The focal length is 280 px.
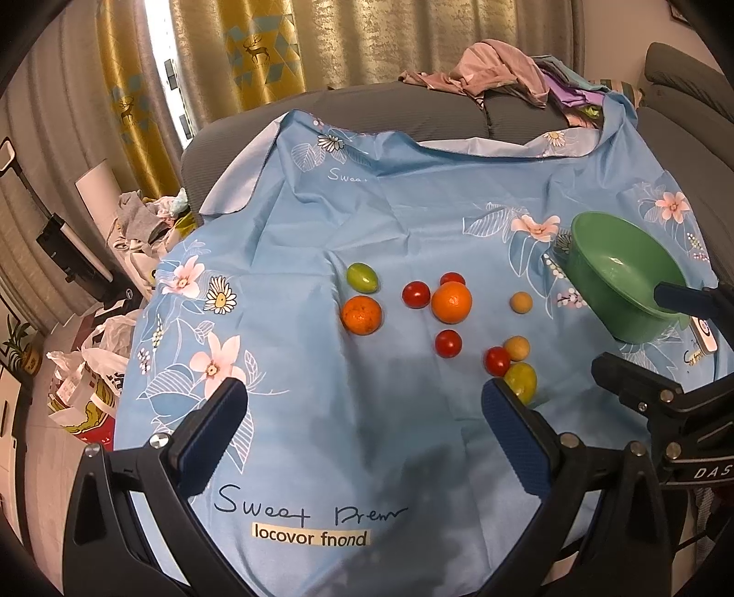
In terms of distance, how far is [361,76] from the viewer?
792 millimetres

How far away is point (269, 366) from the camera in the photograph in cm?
28.9

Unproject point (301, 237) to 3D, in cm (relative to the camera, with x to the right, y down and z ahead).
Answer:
(-10.8, -10.1, 44.1)

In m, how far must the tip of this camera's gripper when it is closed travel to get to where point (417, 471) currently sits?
0.113

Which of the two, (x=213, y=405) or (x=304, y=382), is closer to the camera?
(x=213, y=405)

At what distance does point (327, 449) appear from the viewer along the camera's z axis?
0.223 meters

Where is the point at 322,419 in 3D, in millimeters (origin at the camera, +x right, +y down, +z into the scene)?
(-43, 111, 243)

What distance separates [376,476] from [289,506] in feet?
0.279

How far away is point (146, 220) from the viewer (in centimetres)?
49.8

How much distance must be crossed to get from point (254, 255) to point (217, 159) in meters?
0.325

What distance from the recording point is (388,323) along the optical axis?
31.5 centimetres

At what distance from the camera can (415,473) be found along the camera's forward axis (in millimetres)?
181

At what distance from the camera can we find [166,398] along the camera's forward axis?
261 mm

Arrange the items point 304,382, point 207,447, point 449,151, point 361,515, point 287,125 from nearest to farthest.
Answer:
point 207,447 → point 361,515 → point 304,382 → point 287,125 → point 449,151

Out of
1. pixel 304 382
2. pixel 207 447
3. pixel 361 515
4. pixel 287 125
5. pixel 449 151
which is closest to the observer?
pixel 207 447

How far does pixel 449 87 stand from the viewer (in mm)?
531

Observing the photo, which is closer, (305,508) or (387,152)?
(305,508)

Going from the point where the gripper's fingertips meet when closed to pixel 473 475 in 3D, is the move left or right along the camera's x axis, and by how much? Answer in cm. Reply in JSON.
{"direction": "right", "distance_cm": 8.2}

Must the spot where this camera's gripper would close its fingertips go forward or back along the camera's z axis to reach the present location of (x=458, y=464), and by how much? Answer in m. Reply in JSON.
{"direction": "forward", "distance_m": 0.049}

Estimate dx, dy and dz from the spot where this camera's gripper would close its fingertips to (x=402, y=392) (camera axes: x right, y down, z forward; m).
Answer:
(0.033, 0.053, 0.126)

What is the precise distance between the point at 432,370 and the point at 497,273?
0.172 m

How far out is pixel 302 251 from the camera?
14.65 inches

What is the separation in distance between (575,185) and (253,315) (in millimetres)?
710

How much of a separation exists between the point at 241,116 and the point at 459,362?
0.710 m

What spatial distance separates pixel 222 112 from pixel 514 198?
978 mm

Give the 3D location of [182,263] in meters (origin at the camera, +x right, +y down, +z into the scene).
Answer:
(-0.335, -0.066, 0.426)
